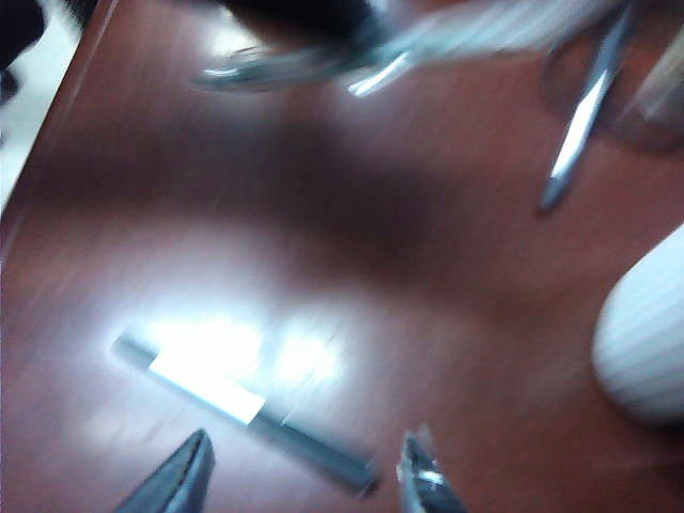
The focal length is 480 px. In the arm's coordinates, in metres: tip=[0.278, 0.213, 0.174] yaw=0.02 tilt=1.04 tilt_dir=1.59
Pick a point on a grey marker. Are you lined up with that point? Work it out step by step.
Grey marker: at (247, 408)
Going straight down, the gripper lands at: (332, 484)
Offset right in the picture ≈ -0.039 m
Offset up in the picture ≈ 0.030 m
Picture right, in the arm's axes = (cos(yaw), sin(yaw)) = (cos(0.02), sin(0.02)) = (1.000, 0.020)
Picture up, in the arm's axes = (-sin(yaw), cos(yaw)) = (-0.020, 1.000)
Move = offset right * picture right + offset up * picture up = -0.039 * (1.000, 0.020) + 0.030 * (-0.020, 1.000) = (-0.040, 0.029) m
Target = tip + move = (0.278, 0.213) + (-0.040, 0.029) = (0.238, 0.242) m
Distance to move = sqrt((-0.040)^2 + 0.029^2) = 0.049 m
Lined up (within 0.02 m)? 0.049 >= 0.02, so no
